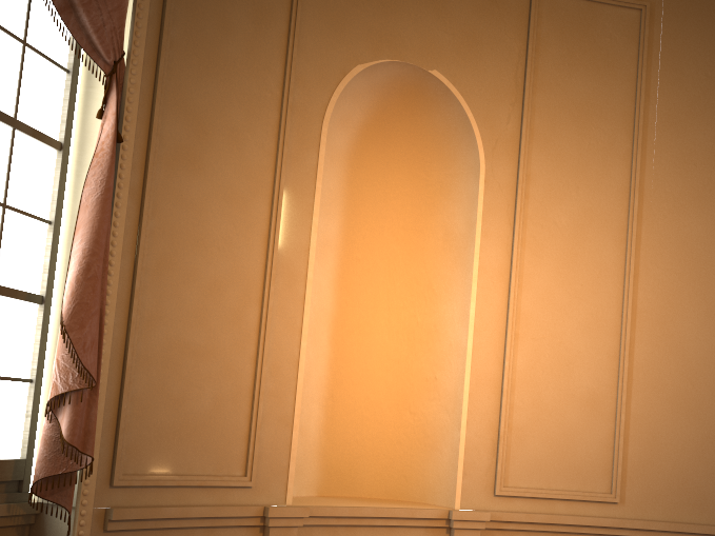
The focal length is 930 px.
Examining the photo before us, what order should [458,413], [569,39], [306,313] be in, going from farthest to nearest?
1. [569,39]
2. [458,413]
3. [306,313]

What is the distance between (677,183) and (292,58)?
2252mm

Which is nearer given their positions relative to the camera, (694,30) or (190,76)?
(190,76)

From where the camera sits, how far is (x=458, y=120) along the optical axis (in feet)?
16.6

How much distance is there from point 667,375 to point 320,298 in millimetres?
1938

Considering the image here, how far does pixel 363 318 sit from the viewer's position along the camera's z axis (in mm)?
5109

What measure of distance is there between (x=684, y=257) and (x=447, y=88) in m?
1.61

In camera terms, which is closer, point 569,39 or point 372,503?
point 372,503

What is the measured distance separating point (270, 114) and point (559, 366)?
200cm

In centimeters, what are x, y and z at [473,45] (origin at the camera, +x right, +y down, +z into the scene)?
(62, -118, 505)

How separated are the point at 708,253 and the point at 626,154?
72 centimetres

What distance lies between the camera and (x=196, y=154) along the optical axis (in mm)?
4127

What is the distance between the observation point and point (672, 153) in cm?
518

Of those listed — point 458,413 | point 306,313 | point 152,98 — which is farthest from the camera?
point 458,413

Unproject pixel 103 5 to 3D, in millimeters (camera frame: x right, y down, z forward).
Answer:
(-975, -1010, 3816)

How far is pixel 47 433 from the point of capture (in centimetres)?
359

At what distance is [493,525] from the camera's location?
15.5 ft

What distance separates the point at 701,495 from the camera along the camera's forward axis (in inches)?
192

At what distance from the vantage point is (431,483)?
192 inches

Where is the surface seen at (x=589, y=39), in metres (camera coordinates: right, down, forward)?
(1.30, -1.28, 5.24)

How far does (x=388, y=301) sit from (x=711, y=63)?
229 cm

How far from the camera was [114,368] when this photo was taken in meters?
3.77

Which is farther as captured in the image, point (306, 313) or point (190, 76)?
point (306, 313)
